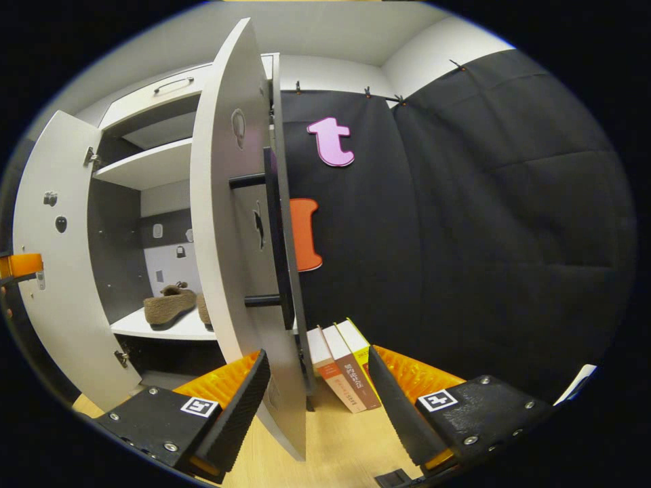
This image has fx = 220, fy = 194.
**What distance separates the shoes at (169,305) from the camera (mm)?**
394

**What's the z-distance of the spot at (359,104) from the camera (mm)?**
916

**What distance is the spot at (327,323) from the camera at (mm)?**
805

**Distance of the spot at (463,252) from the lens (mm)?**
723

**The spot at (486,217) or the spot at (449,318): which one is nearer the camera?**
spot at (486,217)

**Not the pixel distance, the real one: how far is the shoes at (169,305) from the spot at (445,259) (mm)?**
955

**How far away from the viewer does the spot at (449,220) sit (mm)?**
778

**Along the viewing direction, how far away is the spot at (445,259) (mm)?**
793

